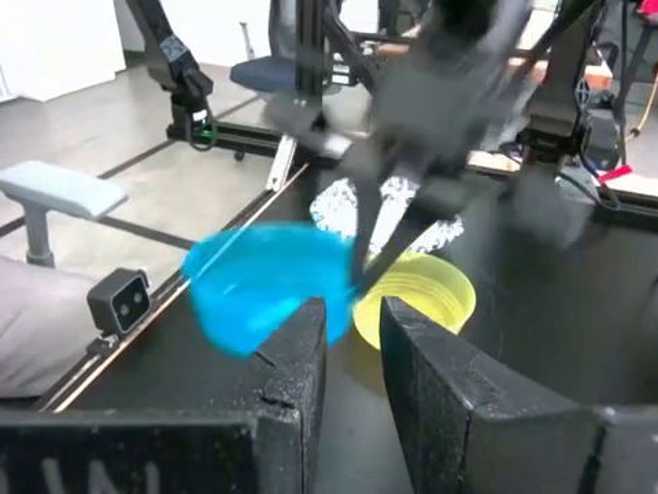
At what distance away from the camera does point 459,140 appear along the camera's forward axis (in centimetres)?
22.4

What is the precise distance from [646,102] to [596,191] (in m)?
4.249

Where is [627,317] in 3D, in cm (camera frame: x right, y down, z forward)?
(30.8, 7.3, 46.6)

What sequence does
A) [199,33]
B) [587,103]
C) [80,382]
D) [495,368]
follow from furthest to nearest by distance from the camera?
[199,33] > [587,103] > [80,382] > [495,368]

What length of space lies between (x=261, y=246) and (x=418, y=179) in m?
0.101

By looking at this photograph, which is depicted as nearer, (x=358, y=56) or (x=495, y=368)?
(x=495, y=368)

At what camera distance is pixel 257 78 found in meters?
2.716

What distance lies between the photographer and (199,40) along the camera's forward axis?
403.4cm

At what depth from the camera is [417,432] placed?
0.271 ft

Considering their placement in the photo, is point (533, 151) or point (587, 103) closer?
point (587, 103)

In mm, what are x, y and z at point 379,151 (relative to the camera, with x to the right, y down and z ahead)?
(26, -51, 240)

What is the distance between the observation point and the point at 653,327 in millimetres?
455

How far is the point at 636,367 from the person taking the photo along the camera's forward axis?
409 millimetres

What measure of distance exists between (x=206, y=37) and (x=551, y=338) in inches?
168.31

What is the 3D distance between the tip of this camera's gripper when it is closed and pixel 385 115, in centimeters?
14.6

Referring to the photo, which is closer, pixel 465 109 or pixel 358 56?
pixel 465 109

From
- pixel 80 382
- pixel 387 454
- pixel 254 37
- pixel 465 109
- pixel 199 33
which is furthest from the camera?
pixel 199 33

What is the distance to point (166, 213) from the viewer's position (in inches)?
98.50

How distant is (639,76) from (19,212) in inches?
193.03

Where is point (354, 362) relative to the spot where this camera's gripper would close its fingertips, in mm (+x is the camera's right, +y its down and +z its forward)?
(14, 85, 291)

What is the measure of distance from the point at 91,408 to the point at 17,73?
15.805ft

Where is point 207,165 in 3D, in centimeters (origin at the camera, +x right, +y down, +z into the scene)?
(-84.3, -56.6, 309.0)

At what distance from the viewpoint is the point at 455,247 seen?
1.863 feet

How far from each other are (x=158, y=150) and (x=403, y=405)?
3.540 metres

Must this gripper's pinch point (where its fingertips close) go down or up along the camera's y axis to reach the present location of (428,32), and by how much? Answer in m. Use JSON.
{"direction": "up", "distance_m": 0.129}

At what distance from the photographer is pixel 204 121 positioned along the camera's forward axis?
85.2cm

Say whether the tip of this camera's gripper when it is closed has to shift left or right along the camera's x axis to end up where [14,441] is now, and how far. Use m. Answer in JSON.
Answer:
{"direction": "left", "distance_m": 0.033}
